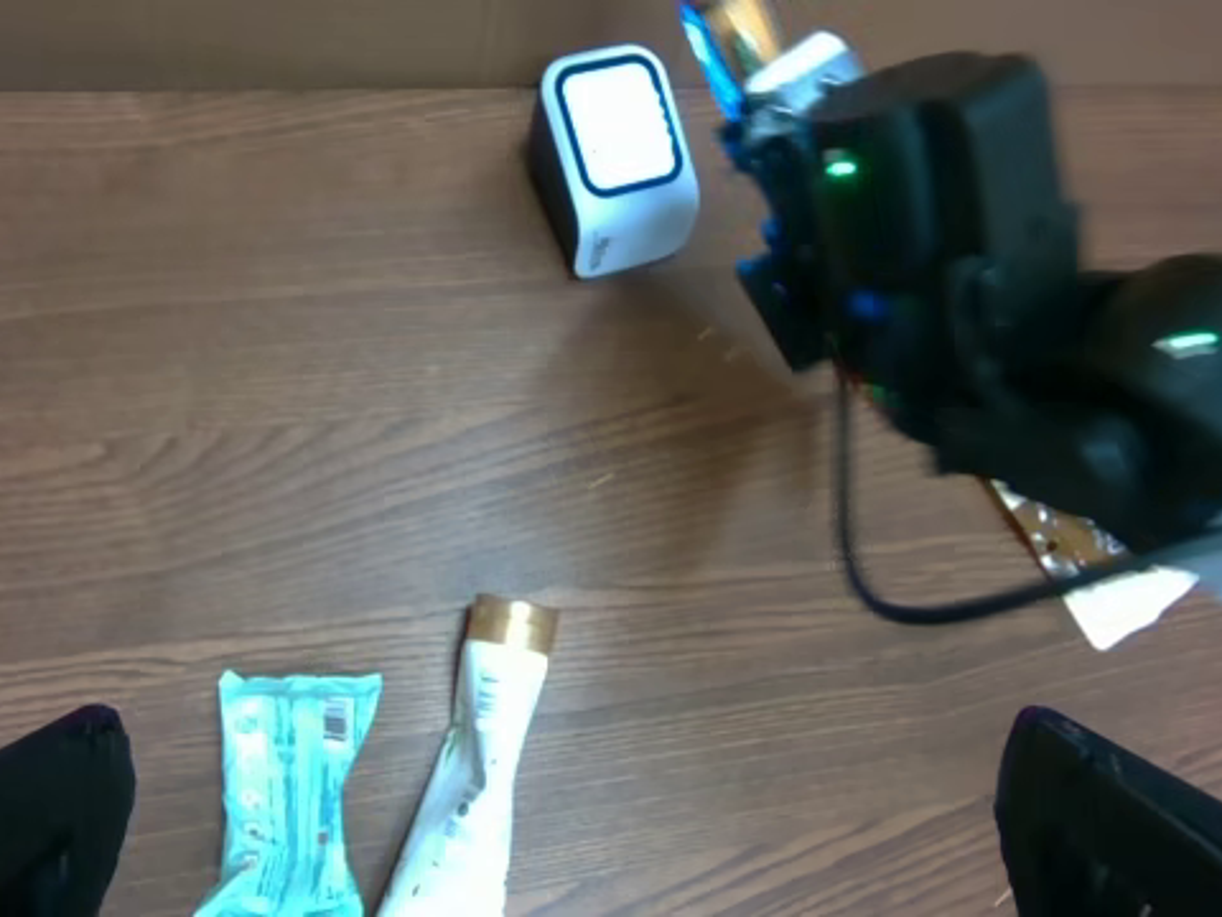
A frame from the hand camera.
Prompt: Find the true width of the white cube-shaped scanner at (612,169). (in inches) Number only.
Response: 4.0

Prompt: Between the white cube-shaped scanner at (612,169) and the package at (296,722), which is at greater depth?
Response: white cube-shaped scanner

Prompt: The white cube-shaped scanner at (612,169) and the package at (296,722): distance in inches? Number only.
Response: 15.0

